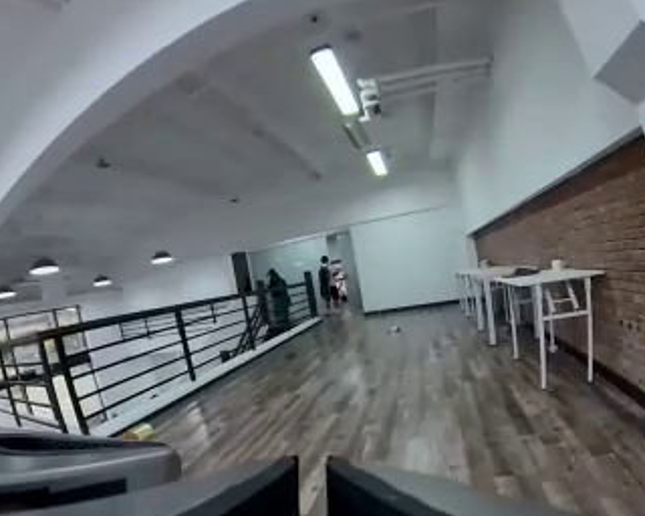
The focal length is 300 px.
The depth at the spot at <521, 67> is 202 cm.
From the camera's viewpoint, the closer of the spot at <559, 404> and the spot at <488, 287> is the spot at <559, 404>.
The image puts the spot at <263, 398> at a depth of 257 cm.
The real-world distance between the spot at <521, 67> and the spot at <559, 404> is approximately 242 cm.
The spot at <404, 309> is at a depth of 530 cm.
The distance between the lens and the spot at <383, 206> is 542 cm.
The distance between the lens and the spot at <240, 230> is 533 cm.
